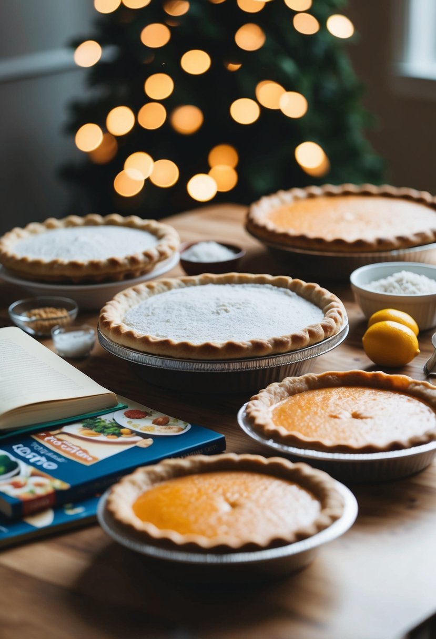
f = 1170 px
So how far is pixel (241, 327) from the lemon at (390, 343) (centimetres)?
Around 16.6 cm
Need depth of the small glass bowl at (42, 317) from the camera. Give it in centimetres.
Around 140.9 cm
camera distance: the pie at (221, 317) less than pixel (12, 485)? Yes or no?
No
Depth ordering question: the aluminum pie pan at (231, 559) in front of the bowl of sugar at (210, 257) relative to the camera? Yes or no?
Yes
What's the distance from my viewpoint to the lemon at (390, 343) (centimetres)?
Around 126.6 cm
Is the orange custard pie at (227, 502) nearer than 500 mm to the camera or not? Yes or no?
No
